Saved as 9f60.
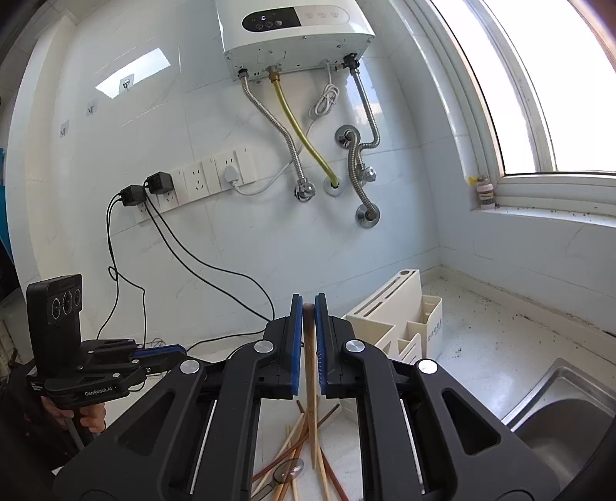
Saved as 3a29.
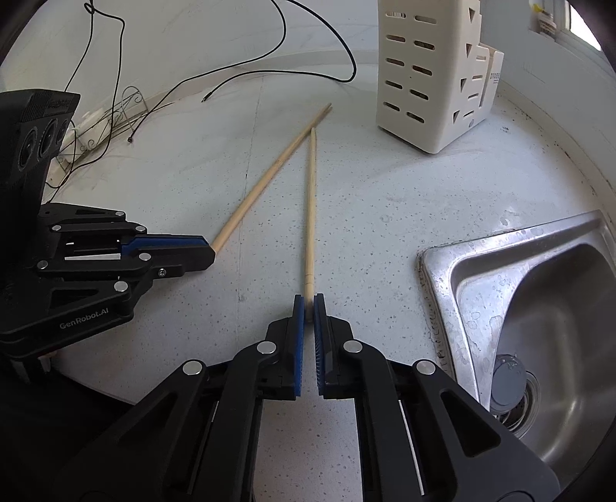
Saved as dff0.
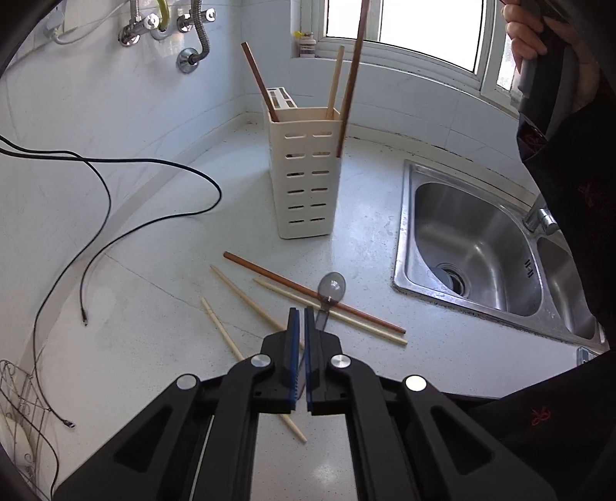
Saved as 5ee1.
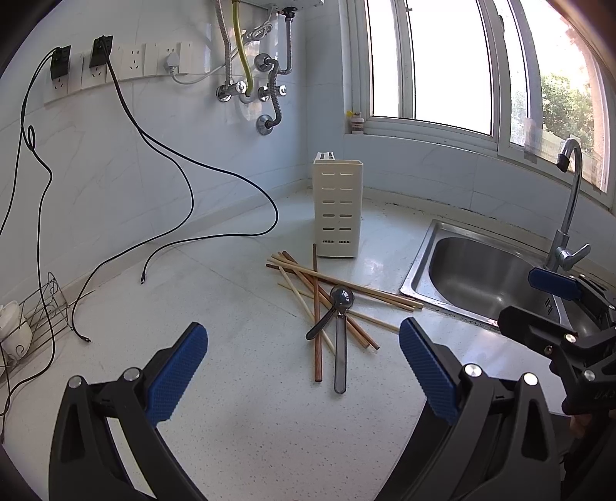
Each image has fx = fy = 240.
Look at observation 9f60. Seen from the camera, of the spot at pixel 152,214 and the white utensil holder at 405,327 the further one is the spot at pixel 152,214.
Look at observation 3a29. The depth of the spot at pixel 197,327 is 5.1 inches.
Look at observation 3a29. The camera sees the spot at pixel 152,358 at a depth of 4.7 inches.
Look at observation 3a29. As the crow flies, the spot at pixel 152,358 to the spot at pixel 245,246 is 4.1 inches.
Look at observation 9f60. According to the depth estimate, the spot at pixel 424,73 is 16.9 inches from the camera.
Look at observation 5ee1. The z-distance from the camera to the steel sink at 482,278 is 20.3 inches.
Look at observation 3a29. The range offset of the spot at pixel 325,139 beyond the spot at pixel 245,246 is 2.5 inches.
